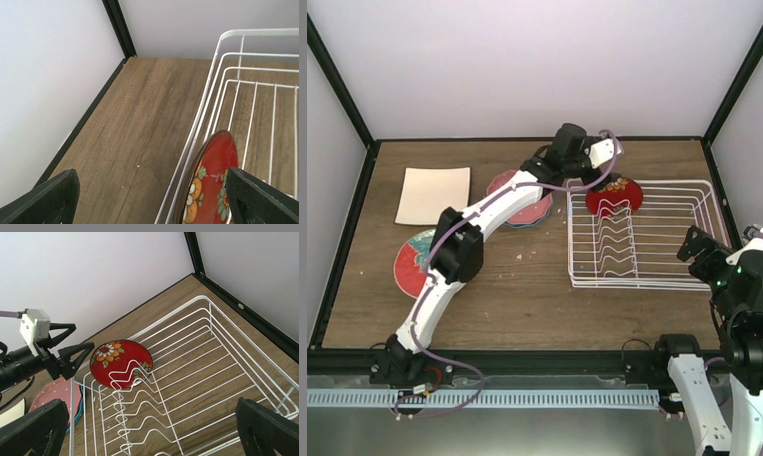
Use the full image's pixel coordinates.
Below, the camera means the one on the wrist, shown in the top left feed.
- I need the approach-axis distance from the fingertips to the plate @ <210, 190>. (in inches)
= 2.6
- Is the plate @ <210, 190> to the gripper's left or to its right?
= right
